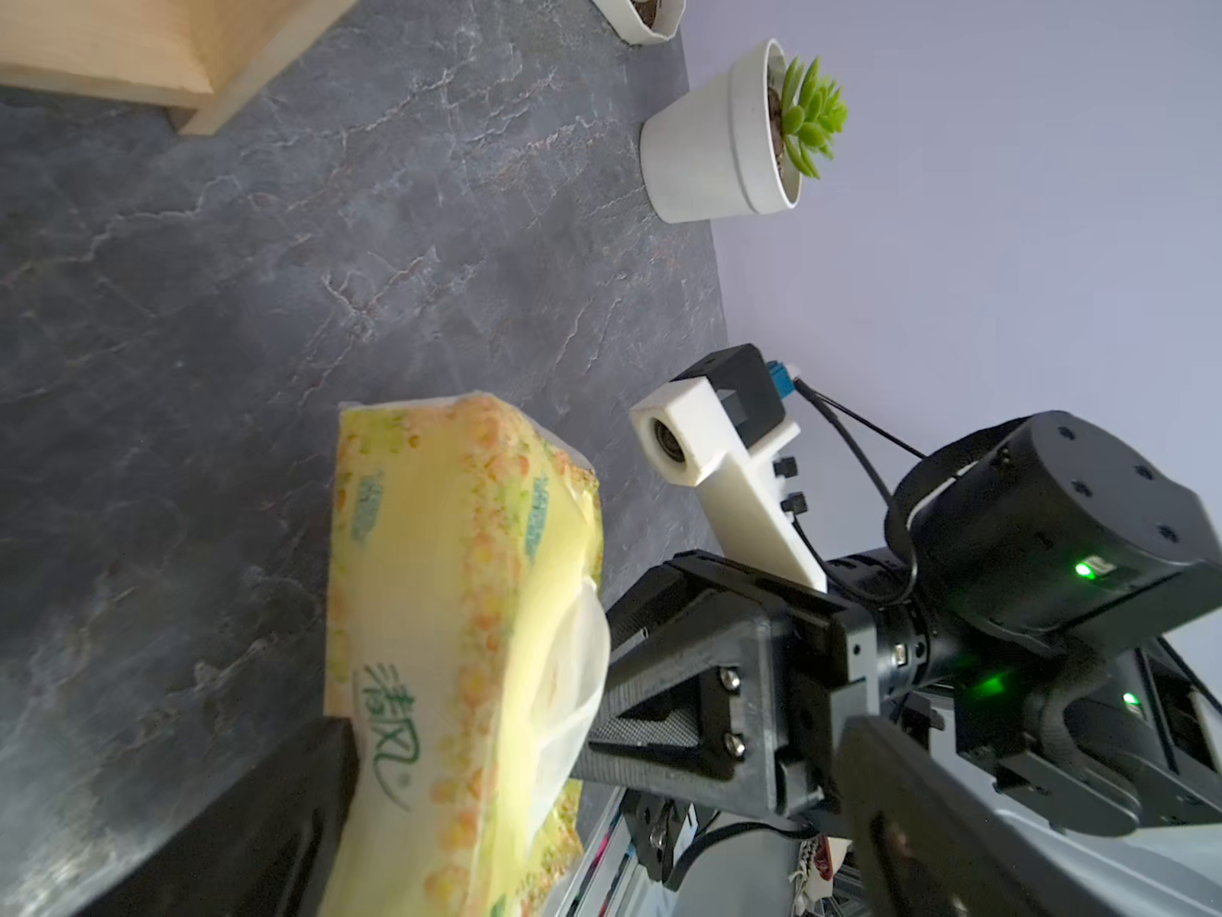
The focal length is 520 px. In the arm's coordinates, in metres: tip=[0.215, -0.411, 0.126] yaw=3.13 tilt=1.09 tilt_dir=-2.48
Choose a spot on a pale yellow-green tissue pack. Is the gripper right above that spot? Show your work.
Pale yellow-green tissue pack: at (466, 619)
Where the gripper would land: (290, 659)
Offset right in the picture ≈ -0.026 m (as if seen from straight overhead; perspective puts the point's pixel right of the landing spot)
Offset up in the picture ≈ 0.025 m
Picture right, in the arm's axes = (cos(yaw), sin(yaw)) = (cos(3.13), sin(3.13)) = (-1.000, 0.012)
Picture up, in the arm's axes = (-sin(yaw), cos(yaw)) = (-0.012, -1.000)
Move = offset right × picture right + offset up × picture up = -0.026 × (-1.000, 0.012) + 0.025 × (-0.012, -1.000) = (0.026, -0.025) m
New position = tip + move = (0.215, -0.411) + (0.026, -0.025) = (0.241, -0.436) m
Length of the move = √(0.026² + (-0.025)²) = 0.036 m
Lined up (within 0.02 m)? 0.036 ≥ 0.02, so no
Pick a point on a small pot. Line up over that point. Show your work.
Small pot: at (710, 173)
Where the gripper would land: (290, 659)
Offset right in the picture ≈ 0.211 m
Offset up in the picture ≈ 0.240 m
Picture right, in the arm's axes = (cos(yaw), sin(yaw)) = (cos(3.13), sin(3.13)) = (-1.000, 0.012)
Picture up, in the arm's axes = (-sin(yaw), cos(yaw)) = (-0.012, -1.000)
Move = offset right × picture right + offset up × picture up = 0.211 × (-1.000, 0.012) + 0.240 × (-0.012, -1.000) = (-0.214, -0.237) m
New position = tip + move = (0.215, -0.411) + (-0.214, -0.237) = (0.001, -0.648) m
Length of the move = √((-0.214)² + (-0.237)²) = 0.319 m
Lined up before moving (within 0.02 m)? 0.319 ≥ 0.02, so no
